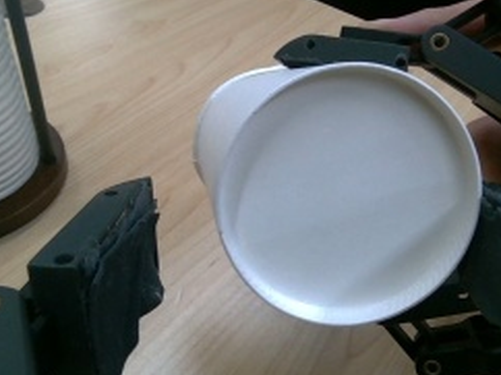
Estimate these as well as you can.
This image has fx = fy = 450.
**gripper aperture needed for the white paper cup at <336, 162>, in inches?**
Probably around 2.0 in.

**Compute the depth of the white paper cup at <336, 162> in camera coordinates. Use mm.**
The white paper cup at <336, 162> sits about 96 mm away.

